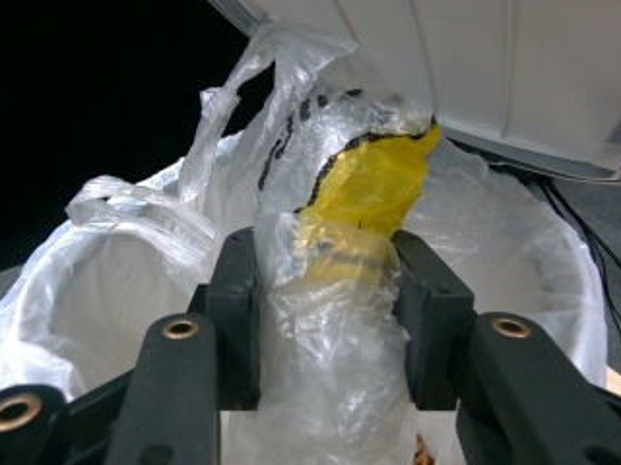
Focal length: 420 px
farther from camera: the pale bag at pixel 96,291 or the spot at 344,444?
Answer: The pale bag at pixel 96,291 is the more distant one.
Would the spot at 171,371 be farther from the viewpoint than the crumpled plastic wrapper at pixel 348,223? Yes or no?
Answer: No
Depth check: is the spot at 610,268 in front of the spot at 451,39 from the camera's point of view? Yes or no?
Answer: No
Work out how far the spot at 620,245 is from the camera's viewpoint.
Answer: The spot at 620,245 sits about 145.6 cm away.
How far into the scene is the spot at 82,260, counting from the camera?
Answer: That's 17.0 cm.
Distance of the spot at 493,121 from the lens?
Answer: It's about 18.3 cm away.
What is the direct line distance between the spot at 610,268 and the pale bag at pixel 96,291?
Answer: It comes to 160.0 cm.
